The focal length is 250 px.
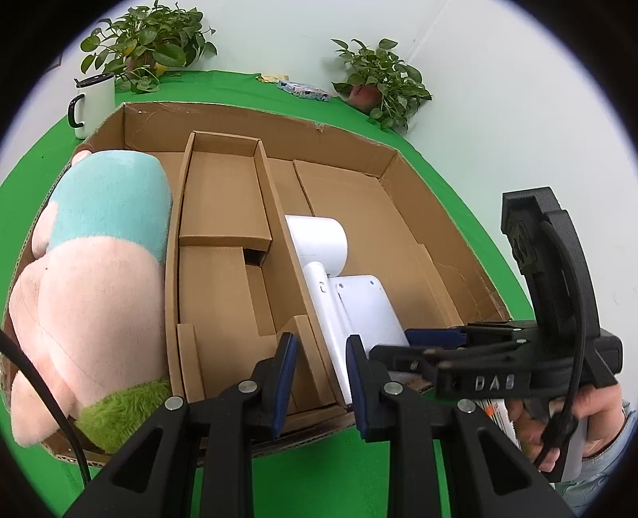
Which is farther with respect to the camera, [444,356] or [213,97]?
[213,97]

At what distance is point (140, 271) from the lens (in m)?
0.09

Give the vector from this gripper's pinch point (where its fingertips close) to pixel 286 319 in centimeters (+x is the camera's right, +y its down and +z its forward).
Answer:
(-2.2, -0.8, 1.8)

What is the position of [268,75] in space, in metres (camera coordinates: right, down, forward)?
(-0.205, -0.768, 0.689)

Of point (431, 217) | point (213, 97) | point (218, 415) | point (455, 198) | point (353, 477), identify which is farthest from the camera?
point (455, 198)

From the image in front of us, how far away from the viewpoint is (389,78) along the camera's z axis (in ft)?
2.17

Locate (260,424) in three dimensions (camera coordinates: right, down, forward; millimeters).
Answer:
(-19, 47, 65)

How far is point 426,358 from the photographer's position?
0.363 feet

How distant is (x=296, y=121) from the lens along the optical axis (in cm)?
27.9

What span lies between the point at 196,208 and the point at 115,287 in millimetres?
98

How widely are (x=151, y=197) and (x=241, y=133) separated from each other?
216mm

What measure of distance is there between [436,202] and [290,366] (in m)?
0.30

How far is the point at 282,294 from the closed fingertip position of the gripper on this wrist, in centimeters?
4.2

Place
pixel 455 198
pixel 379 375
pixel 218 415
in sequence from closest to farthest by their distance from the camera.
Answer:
1. pixel 218 415
2. pixel 379 375
3. pixel 455 198

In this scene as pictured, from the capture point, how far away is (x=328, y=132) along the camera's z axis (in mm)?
307

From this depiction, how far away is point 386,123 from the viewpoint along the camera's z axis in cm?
74.1

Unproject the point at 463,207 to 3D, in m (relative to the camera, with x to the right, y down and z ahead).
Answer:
(0.423, -0.205, 0.623)

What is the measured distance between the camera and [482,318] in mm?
242

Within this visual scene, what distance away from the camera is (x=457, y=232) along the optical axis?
27.6 centimetres

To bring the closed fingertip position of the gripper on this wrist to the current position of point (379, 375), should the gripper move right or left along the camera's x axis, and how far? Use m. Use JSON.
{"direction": "right", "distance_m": 0.022}

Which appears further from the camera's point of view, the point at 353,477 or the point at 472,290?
the point at 472,290

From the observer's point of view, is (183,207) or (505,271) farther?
(505,271)

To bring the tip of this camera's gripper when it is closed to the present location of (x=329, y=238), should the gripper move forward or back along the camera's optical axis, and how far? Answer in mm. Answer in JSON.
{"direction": "forward", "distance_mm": 53}

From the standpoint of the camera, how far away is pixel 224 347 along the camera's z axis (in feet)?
0.40

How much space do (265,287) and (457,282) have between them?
0.772 ft

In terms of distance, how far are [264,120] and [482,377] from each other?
0.34 m

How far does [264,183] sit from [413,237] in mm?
234
